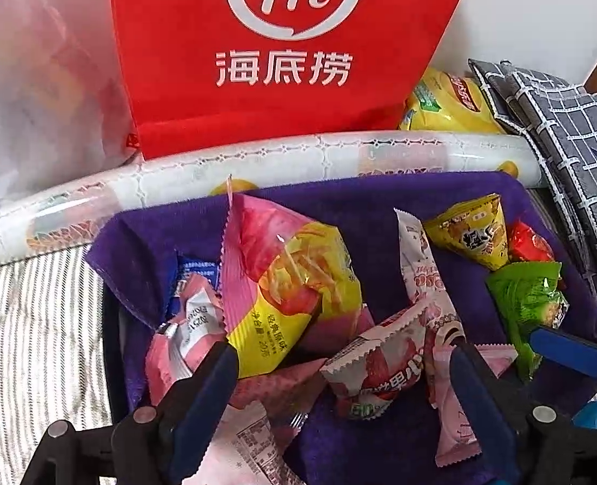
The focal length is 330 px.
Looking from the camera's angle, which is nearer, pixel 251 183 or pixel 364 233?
pixel 251 183

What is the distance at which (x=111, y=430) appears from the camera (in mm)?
67

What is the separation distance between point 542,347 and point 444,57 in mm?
349

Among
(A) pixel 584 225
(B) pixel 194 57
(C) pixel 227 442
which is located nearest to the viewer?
(C) pixel 227 442

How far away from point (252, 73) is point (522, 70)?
0.373 metres

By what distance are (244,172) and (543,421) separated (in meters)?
0.200

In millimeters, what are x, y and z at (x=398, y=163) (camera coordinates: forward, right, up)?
(234, 73, 59)

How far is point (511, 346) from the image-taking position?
0.160m

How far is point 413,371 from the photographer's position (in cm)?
14.5

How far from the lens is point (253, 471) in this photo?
11.1 centimetres

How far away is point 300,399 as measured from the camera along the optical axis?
0.139 m

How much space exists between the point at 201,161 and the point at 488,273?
22.4 cm

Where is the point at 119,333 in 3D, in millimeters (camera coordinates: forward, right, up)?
(160, -101, -48)

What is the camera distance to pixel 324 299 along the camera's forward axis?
0.147m

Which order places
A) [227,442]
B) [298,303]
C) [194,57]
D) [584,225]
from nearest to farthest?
1. [227,442]
2. [298,303]
3. [194,57]
4. [584,225]

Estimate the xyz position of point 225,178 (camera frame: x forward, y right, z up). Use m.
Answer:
(0.205, -0.047, 0.041)

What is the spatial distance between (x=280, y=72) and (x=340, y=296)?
0.160 m

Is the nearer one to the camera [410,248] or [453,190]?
[410,248]

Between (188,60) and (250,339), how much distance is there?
17.7 cm

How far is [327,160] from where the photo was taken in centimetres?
22.0

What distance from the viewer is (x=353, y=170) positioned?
0.741ft

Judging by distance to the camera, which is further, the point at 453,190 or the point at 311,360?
the point at 453,190

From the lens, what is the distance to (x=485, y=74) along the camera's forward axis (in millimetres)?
310
